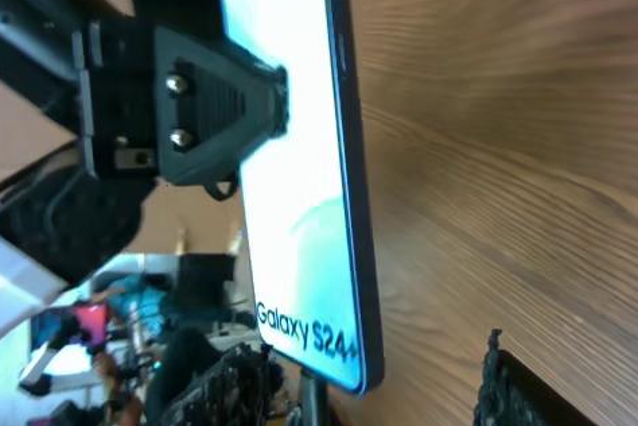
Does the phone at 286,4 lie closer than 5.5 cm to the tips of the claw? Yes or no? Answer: No.
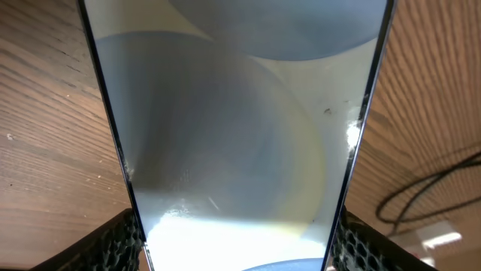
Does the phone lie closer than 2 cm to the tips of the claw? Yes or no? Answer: No.
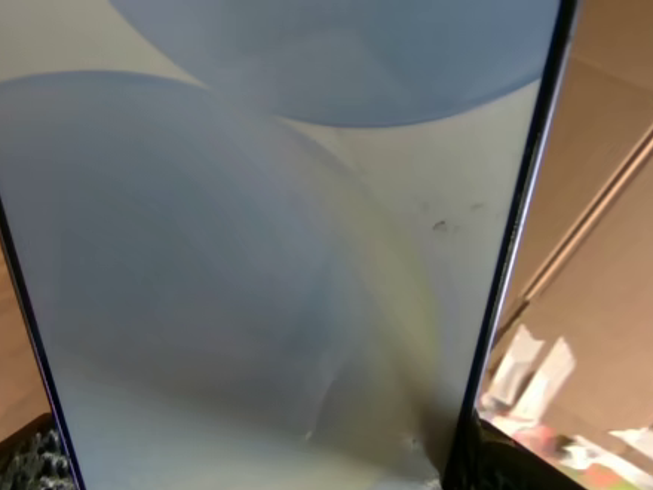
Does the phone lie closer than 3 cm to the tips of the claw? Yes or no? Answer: No.
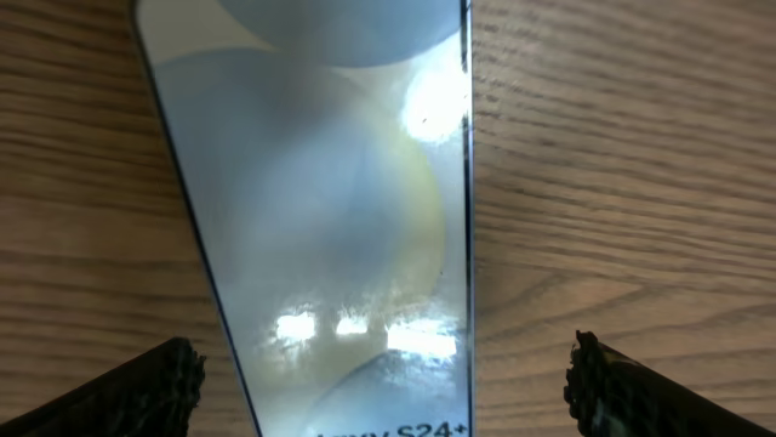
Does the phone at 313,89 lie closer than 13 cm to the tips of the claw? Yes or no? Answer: Yes.
